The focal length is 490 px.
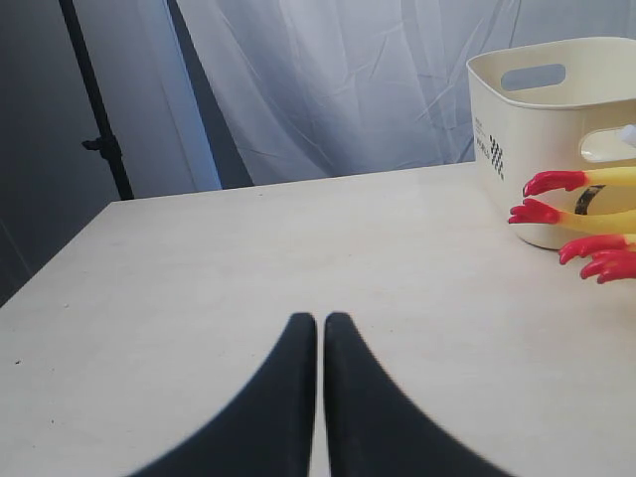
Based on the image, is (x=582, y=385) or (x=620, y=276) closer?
(x=620, y=276)

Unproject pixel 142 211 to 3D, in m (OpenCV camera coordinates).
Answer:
(-0.251, -0.007, 0.706)

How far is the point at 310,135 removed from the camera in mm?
918

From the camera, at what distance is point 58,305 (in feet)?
1.703

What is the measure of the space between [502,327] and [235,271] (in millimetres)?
270

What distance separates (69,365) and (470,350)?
13.32 inches

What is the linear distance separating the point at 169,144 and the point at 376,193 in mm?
652

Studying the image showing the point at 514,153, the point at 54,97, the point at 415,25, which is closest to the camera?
the point at 514,153

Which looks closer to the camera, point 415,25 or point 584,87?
point 584,87

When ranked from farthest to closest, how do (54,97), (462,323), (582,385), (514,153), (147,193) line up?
(147,193), (54,97), (514,153), (462,323), (582,385)

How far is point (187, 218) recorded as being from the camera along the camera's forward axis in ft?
2.168

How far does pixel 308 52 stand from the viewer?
0.804 m

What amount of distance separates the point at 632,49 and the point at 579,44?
0.064 m

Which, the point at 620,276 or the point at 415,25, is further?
the point at 415,25

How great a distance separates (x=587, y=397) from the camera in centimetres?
31.8

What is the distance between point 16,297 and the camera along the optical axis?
1.798 ft

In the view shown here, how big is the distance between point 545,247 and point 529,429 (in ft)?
0.664

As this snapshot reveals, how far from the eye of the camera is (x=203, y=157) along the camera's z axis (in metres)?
1.123

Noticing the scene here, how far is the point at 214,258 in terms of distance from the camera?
0.553 meters

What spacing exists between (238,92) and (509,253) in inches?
24.40

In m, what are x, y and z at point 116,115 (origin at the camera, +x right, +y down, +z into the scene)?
(-0.422, -0.212, 1.040)

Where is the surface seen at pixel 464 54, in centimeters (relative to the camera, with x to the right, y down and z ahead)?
(22.4, -24.6, 74.6)

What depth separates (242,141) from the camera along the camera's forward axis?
0.975 metres
